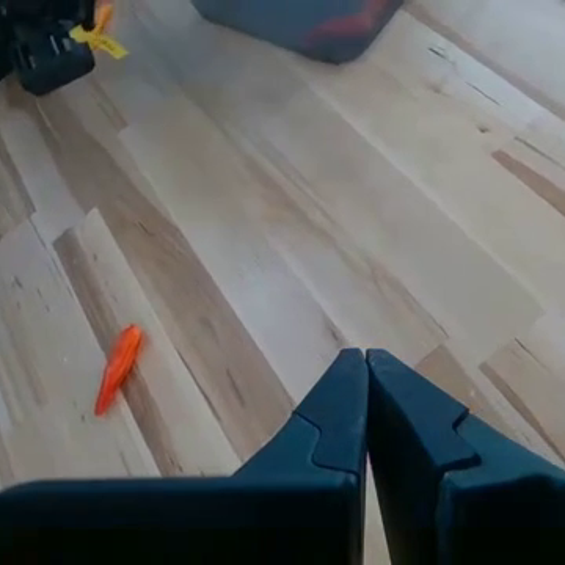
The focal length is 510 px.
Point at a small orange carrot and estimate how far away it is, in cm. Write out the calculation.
Location: (131, 338)
Edges: (101, 415), (135, 325)
Size in pixels = sqrt((135 - 101)^2 + (415 - 325)^2) = 96 px
Real size: about 5.9 cm
Depth = focal length * real size / size in pixels = 510 * 5.9 / 96 = 31.3 cm
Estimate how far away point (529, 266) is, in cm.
27.2
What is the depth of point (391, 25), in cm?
36.3
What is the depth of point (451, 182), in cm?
30.3
